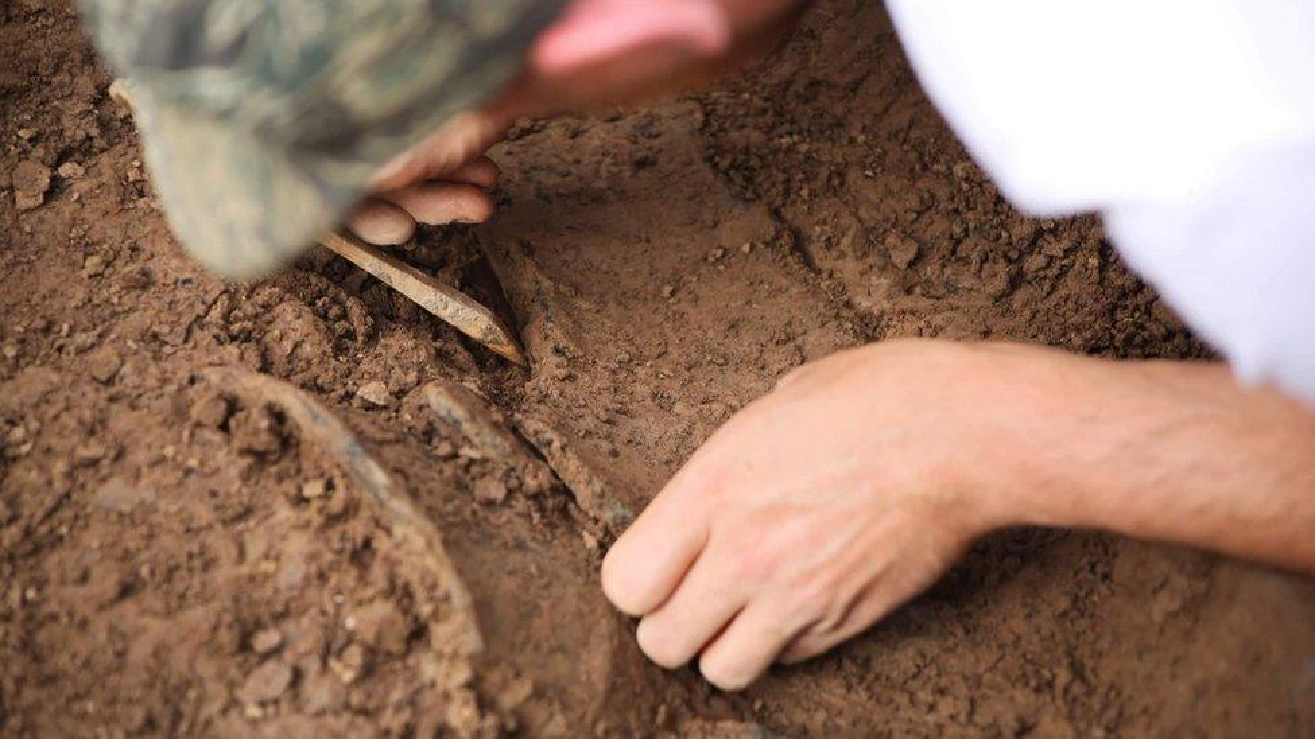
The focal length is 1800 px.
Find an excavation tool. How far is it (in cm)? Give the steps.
Pixel: (404, 277)
Edge pixels: (109, 88), (526, 358)
Span in pixels = √((526 - 109)² + (358 - 88)²) = 497 px
Physical span ≈ 15.5 cm
Distance from the camera = focal length × physical span / span in pixels = 1800 × 15.5 / 497 = 56.1 cm
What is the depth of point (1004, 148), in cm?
48.7
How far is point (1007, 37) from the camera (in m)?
0.478
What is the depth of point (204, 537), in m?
0.480
